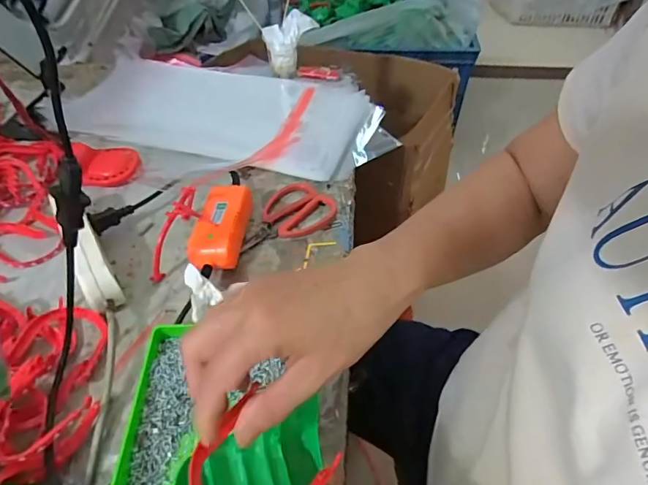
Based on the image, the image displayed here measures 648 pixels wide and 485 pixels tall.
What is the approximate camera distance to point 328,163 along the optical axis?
0.628 meters

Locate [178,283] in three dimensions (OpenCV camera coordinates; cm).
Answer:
(-16.6, 4.7, 51.1)

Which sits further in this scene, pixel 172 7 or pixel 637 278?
pixel 172 7

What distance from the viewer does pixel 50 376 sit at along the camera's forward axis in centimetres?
43.2

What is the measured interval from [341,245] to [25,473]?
0.368m

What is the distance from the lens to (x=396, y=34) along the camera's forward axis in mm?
1662

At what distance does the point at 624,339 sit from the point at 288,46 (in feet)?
2.413

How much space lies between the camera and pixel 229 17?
8.443 ft

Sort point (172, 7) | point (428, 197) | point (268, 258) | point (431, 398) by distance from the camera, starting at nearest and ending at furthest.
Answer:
point (268, 258) → point (431, 398) → point (428, 197) → point (172, 7)

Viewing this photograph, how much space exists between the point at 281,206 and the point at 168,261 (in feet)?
0.521

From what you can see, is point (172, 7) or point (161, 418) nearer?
point (161, 418)

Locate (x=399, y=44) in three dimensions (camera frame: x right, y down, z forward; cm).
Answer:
(27.8, -73.0, 165.3)

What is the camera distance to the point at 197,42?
2.330m

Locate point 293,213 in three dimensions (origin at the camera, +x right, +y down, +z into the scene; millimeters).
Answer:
(-39, -37, 580)

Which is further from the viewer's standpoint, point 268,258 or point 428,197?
point 428,197

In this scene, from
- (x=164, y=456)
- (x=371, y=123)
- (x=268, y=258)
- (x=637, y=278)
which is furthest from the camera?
(x=371, y=123)

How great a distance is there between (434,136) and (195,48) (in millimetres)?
1706

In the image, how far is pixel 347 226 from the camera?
1.865 feet

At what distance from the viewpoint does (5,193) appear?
606mm

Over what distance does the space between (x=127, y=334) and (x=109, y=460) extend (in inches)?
4.95

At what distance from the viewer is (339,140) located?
2.233 ft

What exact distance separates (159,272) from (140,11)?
2.117 metres

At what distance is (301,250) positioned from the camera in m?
0.543
